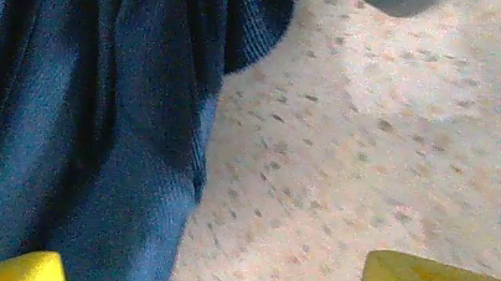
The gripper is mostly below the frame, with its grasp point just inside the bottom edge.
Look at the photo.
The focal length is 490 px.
Q: Operator check: the bag near (55,67) left or right of TCP?
A: left
Q: How far forward must the end effector still travel before its fingertips draw level with the bag near (55,67), in centimeters? Roughly is fine.
A: around 6 cm
Q: Check the wrist cam and decide if the hand goes up or down to aim at the bag near (55,67).
A: up
